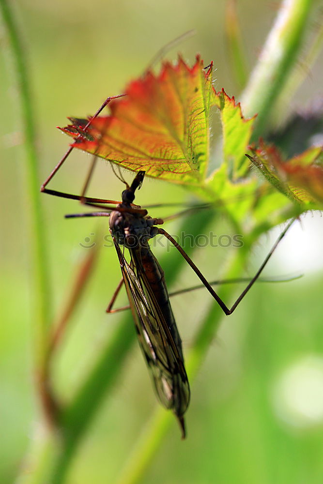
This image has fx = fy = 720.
Q: How far is the red and green leaf at (x=156, y=124) away from the crane fly at (x=149, y=285)?
Options: 0.021 m | 0.095 m | 0.045 m
A: 0.021 m
Q: Is it the red and green leaf at (x=156, y=124) or point (x=301, y=359) that's closer to the camera?
Options: the red and green leaf at (x=156, y=124) | point (x=301, y=359)
A: the red and green leaf at (x=156, y=124)
Q: Of point (x=211, y=400) and the crane fly at (x=149, y=285), which sits deeper in the scene?
Options: the crane fly at (x=149, y=285) | point (x=211, y=400)
A: point (x=211, y=400)
Q: What's the depth to point (x=149, y=319)?
Options: 0.031 m | 0.062 m
A: 0.062 m
Q: For this image, determine the depth of point (x=43, y=350).
Options: 0.138 m | 0.063 m
A: 0.063 m
Q: Tell me the distance between point (x=149, y=319) and point (x=211, y=400).
Options: 0.027 m | 0.041 m
A: 0.027 m
